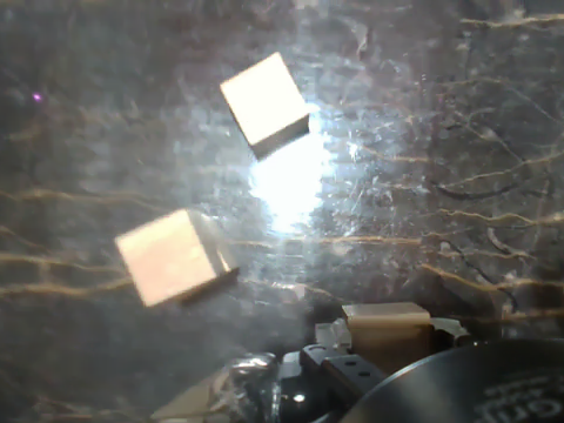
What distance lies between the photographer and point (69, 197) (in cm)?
27.1

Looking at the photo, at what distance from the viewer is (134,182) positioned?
27.0 centimetres

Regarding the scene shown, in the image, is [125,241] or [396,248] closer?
[125,241]

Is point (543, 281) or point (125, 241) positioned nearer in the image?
point (125, 241)

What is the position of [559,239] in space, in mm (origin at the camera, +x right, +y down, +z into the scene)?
(137, 14, 261)

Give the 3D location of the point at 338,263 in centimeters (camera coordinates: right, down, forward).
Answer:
(2.9, 2.6, 26.5)

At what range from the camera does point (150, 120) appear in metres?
0.270

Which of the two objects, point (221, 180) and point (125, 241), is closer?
point (125, 241)

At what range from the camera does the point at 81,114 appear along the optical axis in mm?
271

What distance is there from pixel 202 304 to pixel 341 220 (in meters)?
0.082

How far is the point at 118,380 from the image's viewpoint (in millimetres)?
269

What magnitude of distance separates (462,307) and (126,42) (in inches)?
8.41

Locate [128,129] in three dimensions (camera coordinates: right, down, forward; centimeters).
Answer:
(-7.7, -4.1, 27.0)

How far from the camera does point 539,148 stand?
26.2 cm

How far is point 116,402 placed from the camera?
0.883 feet

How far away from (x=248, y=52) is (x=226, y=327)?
0.138 meters

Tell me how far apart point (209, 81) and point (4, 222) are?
0.412ft

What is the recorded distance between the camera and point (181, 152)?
26.9 centimetres

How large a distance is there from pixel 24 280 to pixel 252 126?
141mm

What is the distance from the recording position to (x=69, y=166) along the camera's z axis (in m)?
0.271

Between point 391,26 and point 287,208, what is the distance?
105mm
